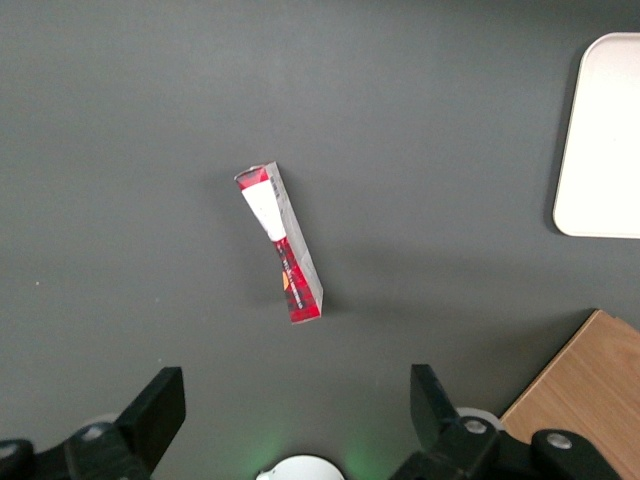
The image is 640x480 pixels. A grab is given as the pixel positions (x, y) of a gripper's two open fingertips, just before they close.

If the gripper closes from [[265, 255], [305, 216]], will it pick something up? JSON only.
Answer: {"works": true}

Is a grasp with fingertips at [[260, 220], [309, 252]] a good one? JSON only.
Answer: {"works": false, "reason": "slips"}

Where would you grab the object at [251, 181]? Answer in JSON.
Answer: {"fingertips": [[270, 248], [300, 226]]}

